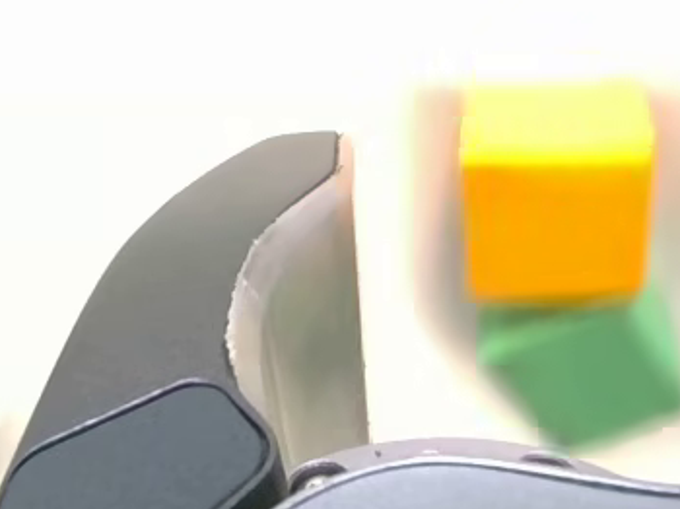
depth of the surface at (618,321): 18 cm
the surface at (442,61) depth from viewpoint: 19 cm
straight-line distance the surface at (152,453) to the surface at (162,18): 16 cm
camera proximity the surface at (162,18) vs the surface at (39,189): The surface at (162,18)
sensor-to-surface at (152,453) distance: 7 cm
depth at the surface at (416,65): 19 cm
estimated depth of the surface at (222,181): 10 cm
